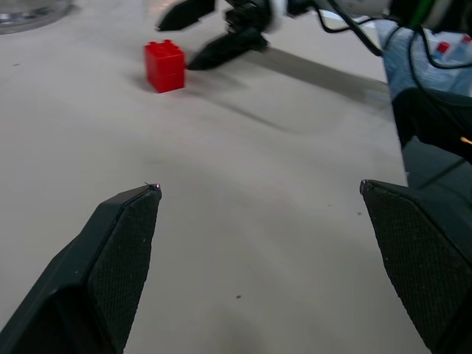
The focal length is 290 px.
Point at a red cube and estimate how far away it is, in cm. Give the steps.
Position in the image: (164, 57)
Edge pixels: (162, 42), (168, 91)
Apparent size = √((168 - 162)² + (91 - 42)²) = 49 px
Actual size ≈ 4.6 cm
Distance from the camera = focal length × actual size / apparent size = 290 × 4.6 / 49 = 27.2 cm
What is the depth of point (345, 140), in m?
0.282
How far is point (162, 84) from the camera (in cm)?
29.1
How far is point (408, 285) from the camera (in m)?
0.074
